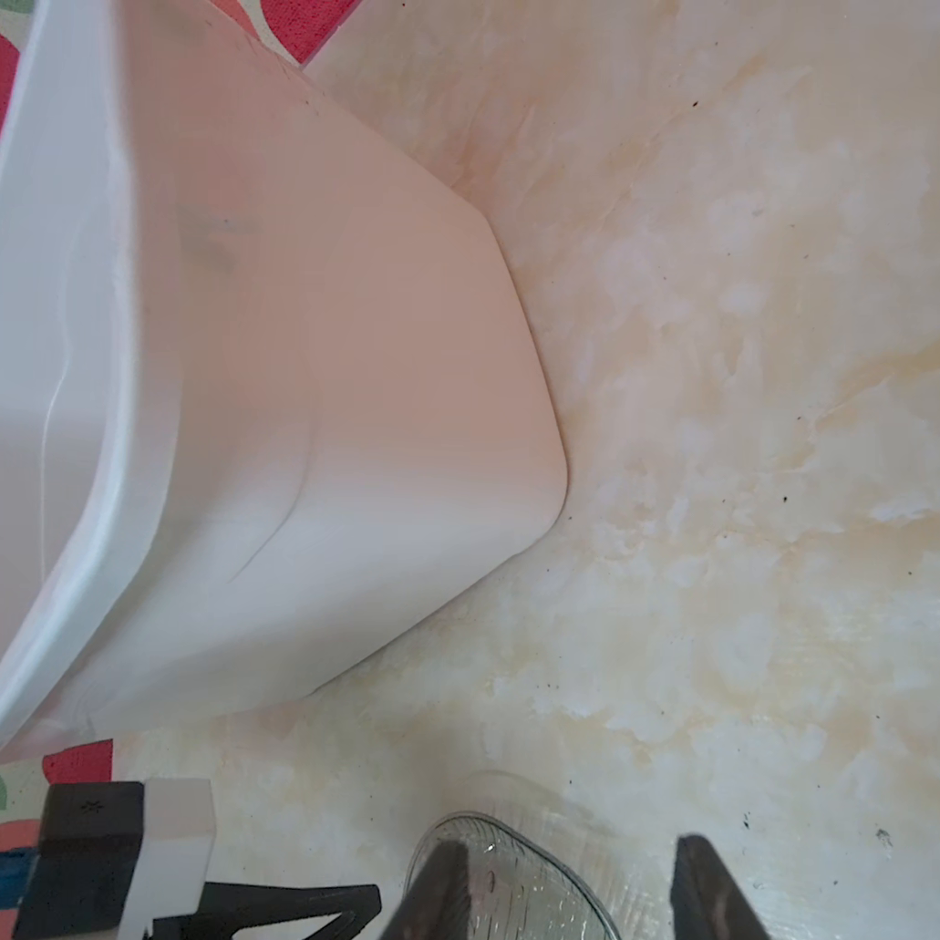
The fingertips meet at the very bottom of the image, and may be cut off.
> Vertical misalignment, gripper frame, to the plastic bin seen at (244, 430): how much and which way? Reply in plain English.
Looking through the wrist camera, the vertical separation between the gripper's forward line and the plastic bin is 1.5 in up.
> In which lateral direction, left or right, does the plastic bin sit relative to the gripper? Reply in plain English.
To center on the plastic bin, the arm must translate left.
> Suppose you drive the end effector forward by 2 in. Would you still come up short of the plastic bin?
Yep
